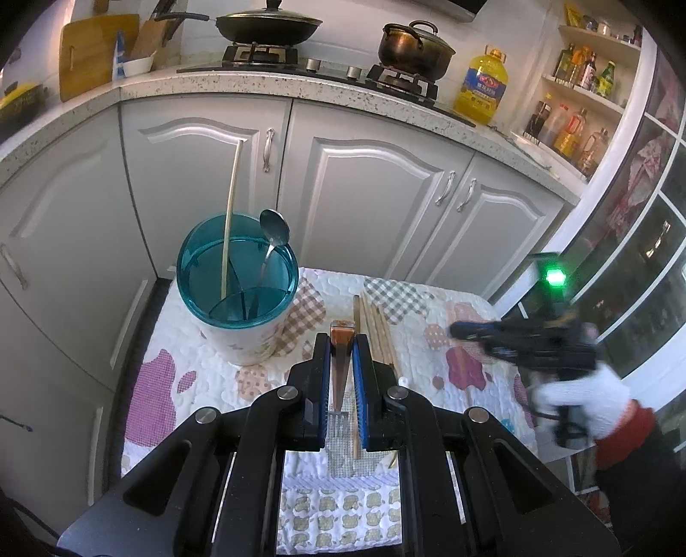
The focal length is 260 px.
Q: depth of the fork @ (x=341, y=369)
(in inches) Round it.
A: 5 inches
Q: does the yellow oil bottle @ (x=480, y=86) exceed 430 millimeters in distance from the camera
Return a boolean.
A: true
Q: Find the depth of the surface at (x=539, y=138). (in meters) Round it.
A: 0.80 meters
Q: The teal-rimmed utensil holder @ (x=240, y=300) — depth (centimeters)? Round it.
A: 26 centimeters
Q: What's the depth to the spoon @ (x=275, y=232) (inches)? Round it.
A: 10 inches
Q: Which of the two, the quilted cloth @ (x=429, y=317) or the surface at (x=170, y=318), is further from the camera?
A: the quilted cloth @ (x=429, y=317)
